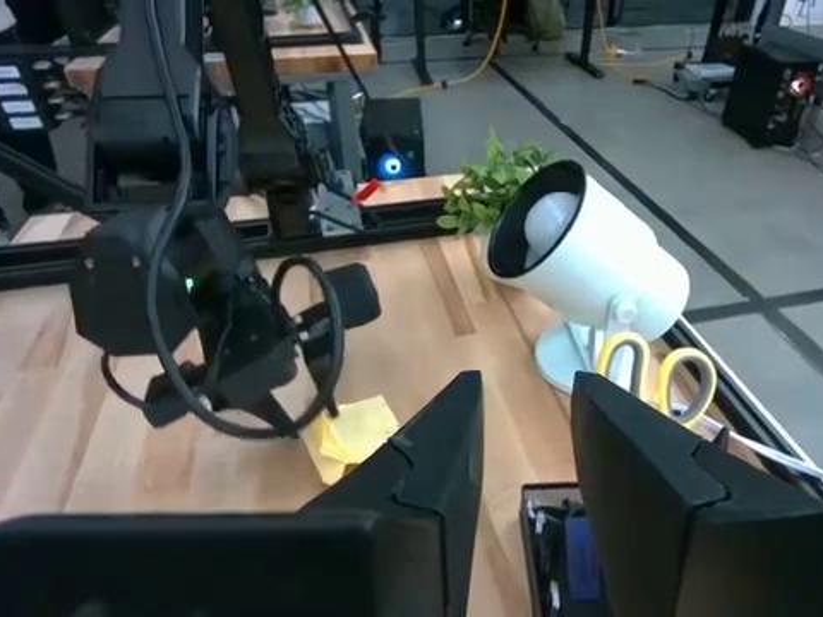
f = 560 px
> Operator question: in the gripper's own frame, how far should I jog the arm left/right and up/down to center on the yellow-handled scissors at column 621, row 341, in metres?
Right: 0.072 metres, down: 0.086 metres
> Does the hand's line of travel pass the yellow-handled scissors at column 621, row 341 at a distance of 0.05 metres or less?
No
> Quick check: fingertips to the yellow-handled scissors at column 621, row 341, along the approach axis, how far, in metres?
Approximately 0.215 metres
